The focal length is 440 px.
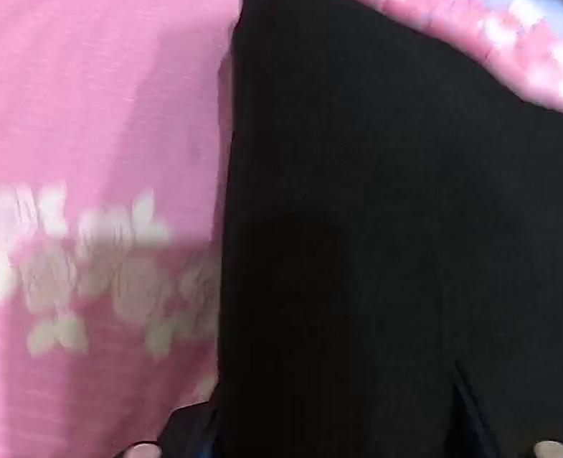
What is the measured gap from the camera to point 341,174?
0.127m

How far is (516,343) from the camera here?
13.9 cm

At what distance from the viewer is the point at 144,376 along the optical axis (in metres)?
0.125

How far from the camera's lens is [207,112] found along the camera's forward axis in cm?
18.1

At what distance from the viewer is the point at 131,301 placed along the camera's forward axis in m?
0.135

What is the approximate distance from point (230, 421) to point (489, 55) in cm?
29.8

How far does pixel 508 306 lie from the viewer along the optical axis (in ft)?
0.460

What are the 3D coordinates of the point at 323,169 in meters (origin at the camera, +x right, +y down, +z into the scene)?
(0.012, -0.017, 0.127)

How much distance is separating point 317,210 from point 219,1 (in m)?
0.168

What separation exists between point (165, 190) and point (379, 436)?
11.1cm

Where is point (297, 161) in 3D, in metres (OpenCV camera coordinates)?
(0.004, -0.020, 0.128)

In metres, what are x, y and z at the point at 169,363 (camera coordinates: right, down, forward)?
(-0.035, 0.040, 0.128)

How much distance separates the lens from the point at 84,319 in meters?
0.128

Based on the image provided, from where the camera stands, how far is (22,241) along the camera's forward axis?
0.134 metres

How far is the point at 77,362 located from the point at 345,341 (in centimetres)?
8.1

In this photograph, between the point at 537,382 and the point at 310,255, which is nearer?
the point at 310,255

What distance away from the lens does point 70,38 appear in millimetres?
184

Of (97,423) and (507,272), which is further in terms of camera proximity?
(507,272)

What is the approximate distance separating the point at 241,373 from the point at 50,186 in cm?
10.1

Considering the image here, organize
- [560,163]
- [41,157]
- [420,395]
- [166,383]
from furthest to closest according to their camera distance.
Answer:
[560,163] → [41,157] → [166,383] → [420,395]

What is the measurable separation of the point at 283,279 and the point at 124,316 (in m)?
0.057

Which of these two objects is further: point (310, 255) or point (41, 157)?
point (41, 157)

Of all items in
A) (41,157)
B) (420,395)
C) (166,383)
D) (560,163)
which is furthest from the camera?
(560,163)
